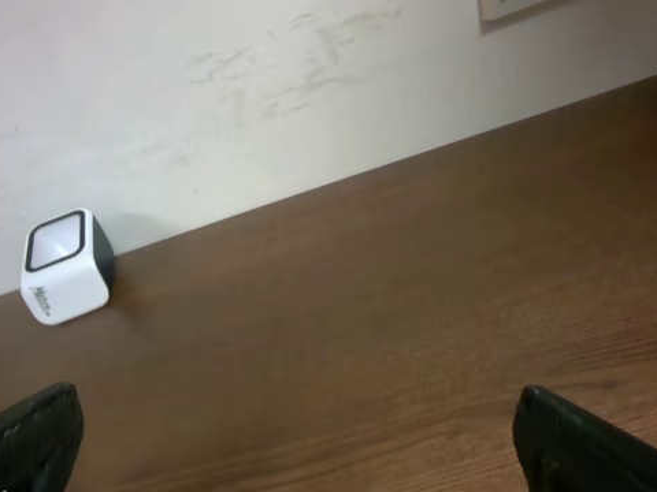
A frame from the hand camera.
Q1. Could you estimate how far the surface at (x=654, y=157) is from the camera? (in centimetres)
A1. It's about 46.9 cm away.

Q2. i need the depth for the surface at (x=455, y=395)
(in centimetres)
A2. Around 28.9 cm.

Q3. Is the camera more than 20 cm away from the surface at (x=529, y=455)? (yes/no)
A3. no

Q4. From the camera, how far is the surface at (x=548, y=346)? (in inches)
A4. Somewhere near 12.0 in.

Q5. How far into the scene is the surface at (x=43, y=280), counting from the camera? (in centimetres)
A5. Depth: 47.4 cm.

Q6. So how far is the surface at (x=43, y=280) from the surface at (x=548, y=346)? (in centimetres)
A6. Looks like 49.6 cm.

